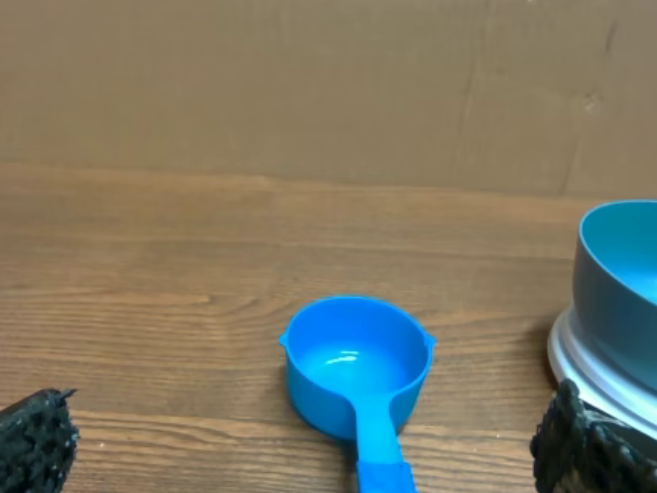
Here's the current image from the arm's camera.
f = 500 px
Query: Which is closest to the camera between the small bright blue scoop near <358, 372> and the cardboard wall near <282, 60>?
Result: the small bright blue scoop
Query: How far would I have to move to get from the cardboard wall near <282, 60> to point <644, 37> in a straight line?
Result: 398 mm
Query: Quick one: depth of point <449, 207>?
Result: 575 mm
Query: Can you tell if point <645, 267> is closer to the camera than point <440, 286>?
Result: yep
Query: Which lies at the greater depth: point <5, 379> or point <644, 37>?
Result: point <644, 37>
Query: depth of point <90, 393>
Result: 305 mm
